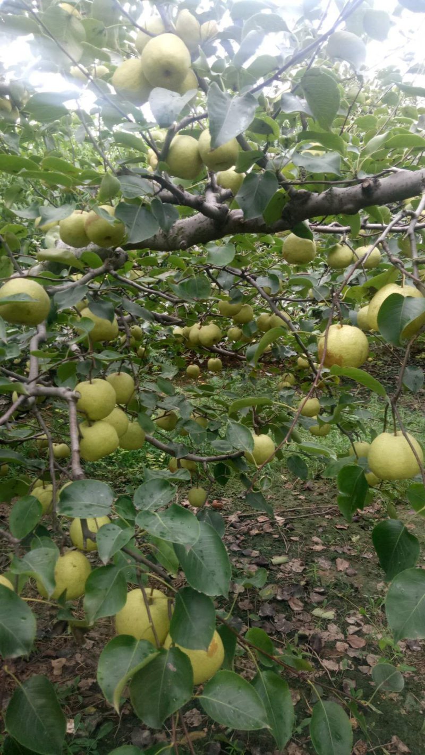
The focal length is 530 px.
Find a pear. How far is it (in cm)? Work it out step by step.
Position in the image: (165, 61)
Edges: (163, 34), (168, 88)
Apparent size = √((168 − 163)² + (88 − 34)²) = 54 px
Real size ≈ 8.1 cm
Depth = focal length × real size / apparent size = 530 × 8.1 / 54 = 79.5 cm
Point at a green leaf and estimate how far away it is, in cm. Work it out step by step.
Position in the image: (161, 687)
Edges: (142, 720), (182, 652)
Apparent size = √((182 − 142)² + (720 − 652)²) = 79 px
Real size ≈ 9.1 cm
Depth = focal length × real size / apparent size = 530 × 9.1 / 79 = 61.1 cm
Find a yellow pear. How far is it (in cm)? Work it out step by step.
Position in the image: (203, 658)
Edges: (164, 646), (222, 663)
Apparent size = √((222 − 164)² + (663 − 646)²) = 60 px
Real size ≈ 8.1 cm
Depth = focal length × real size / apparent size = 530 × 8.1 / 60 = 71.5 cm
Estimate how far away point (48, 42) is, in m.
0.838
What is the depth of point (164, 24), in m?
0.830
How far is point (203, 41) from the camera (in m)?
0.860
